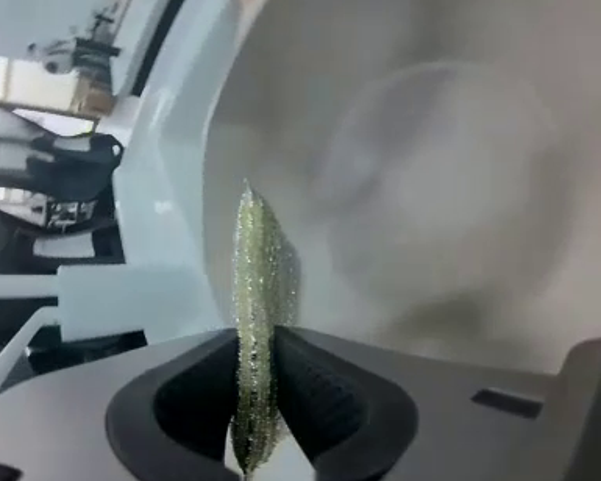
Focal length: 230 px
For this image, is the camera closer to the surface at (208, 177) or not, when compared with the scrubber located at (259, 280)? nope
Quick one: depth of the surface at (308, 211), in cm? 21.6 cm
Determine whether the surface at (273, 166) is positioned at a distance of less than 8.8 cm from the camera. nope
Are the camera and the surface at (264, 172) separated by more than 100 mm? yep
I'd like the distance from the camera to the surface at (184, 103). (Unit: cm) 23.2 cm
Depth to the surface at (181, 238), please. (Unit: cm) 20.8 cm
